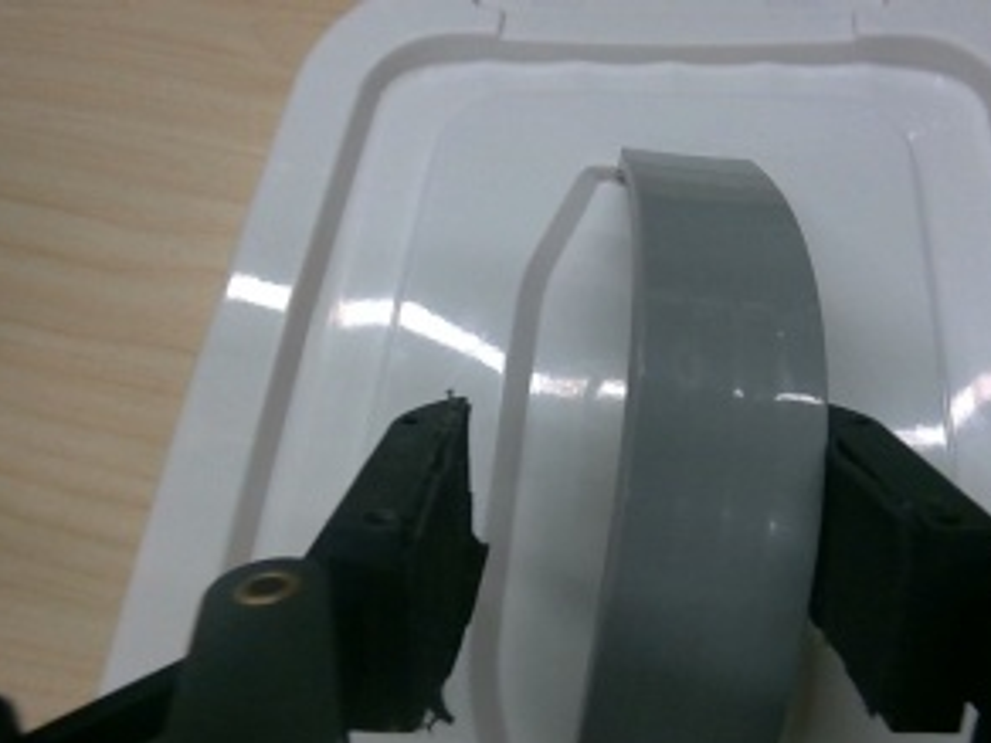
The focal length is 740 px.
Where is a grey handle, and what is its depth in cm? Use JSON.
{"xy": [714, 442], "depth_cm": 7.5}
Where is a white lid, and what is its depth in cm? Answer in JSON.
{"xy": [358, 256], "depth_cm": 15.1}
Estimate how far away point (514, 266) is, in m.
0.145
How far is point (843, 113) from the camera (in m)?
0.158
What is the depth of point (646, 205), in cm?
9.1
